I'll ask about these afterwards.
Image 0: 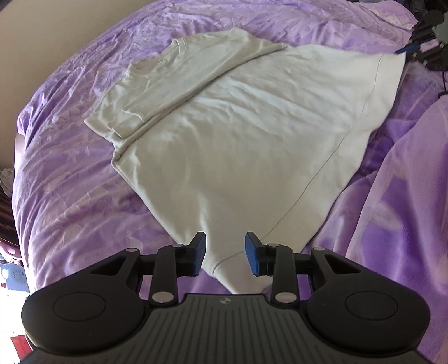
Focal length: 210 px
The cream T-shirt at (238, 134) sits 31 cm from the camera.
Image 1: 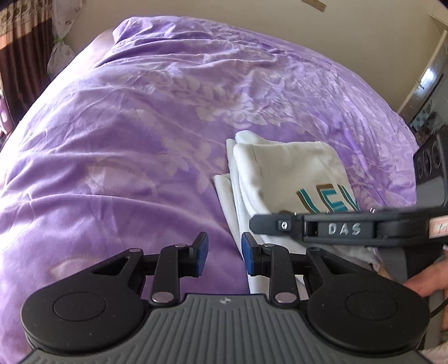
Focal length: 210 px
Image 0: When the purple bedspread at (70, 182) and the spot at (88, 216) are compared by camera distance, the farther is the purple bedspread at (70, 182).
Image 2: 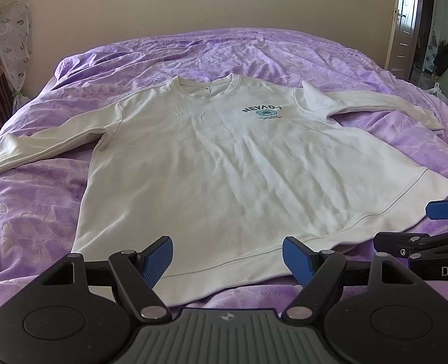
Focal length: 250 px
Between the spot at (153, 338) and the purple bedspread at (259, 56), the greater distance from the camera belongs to the purple bedspread at (259, 56).
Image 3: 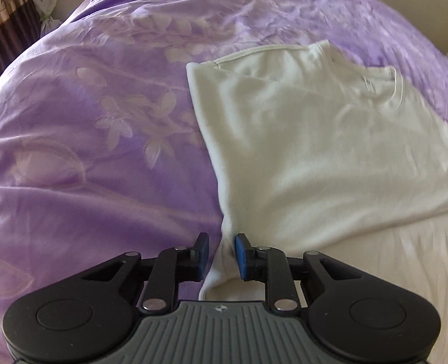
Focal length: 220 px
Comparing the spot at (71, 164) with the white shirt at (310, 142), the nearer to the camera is the spot at (71, 164).
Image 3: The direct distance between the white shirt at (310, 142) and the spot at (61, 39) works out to 34 cm.
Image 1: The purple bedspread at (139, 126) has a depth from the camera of 25 cm.
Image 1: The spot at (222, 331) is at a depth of 5 cm.
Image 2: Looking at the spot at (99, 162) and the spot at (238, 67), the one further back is the spot at (238, 67).
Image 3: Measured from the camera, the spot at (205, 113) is 20 cm away.
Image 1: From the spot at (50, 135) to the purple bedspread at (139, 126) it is 12 cm.
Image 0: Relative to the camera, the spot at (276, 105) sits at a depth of 32 cm.
